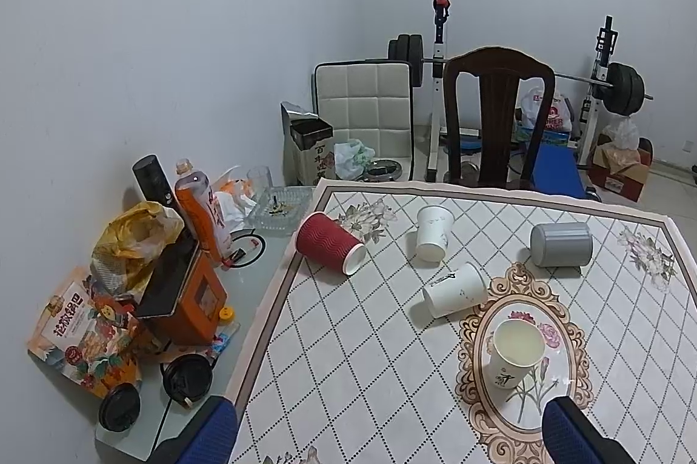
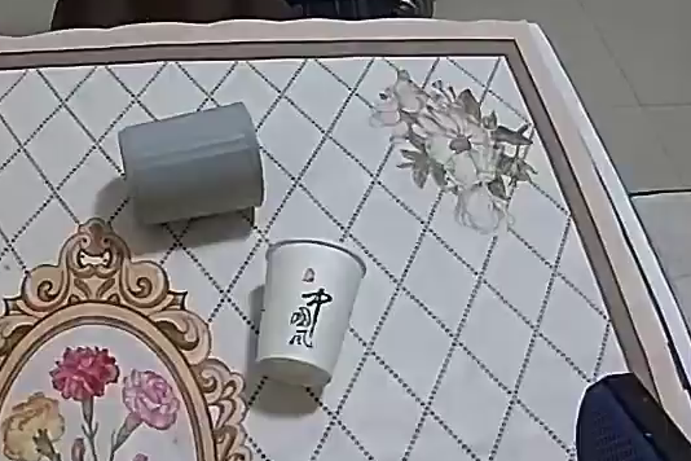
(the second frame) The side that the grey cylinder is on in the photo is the left.
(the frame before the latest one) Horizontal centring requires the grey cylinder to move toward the left.
